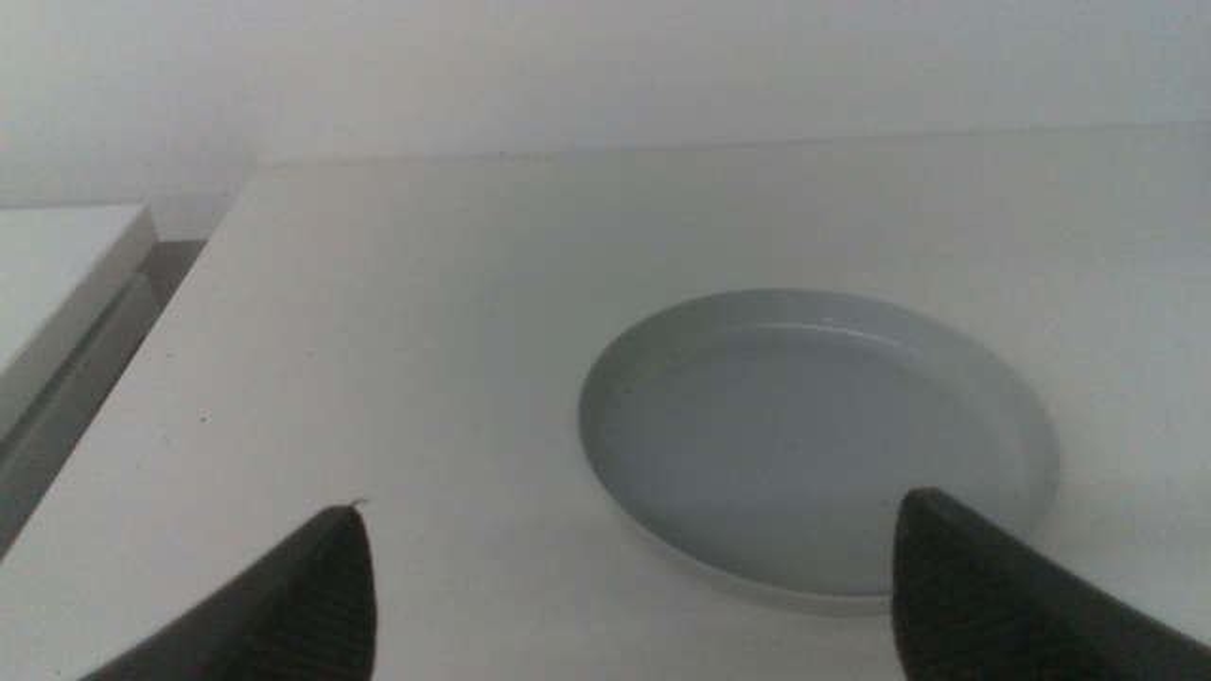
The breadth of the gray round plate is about 184 mm.
